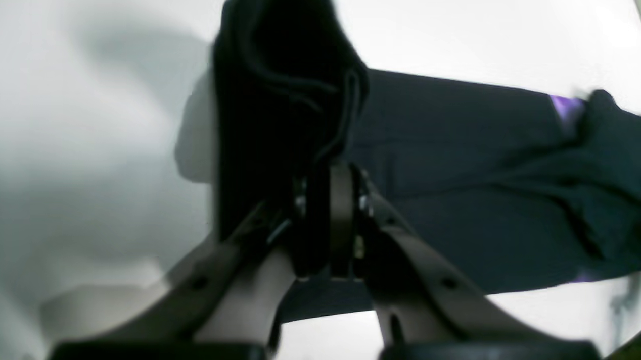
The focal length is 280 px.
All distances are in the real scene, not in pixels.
[INFO] Euclidean distance point column 462, row 316 to point column 611, row 127: 373 millimetres
[INFO] point column 455, row 100 → point column 314, row 347 length: 219 millimetres
[INFO] camera range to point column 455, row 100: 228 millimetres
[INFO] nearest to cam (point column 314, row 347|point column 611, row 127): point column 314, row 347
[INFO] camera distance difference point column 598, row 80 vs point column 395, row 31: 69 millimetres
[INFO] camera range to point column 462, row 316: 52 millimetres
[INFO] distance point column 502, row 215 to point column 395, row 31: 175 millimetres
[INFO] point column 502, row 215 camera range: 225 millimetres
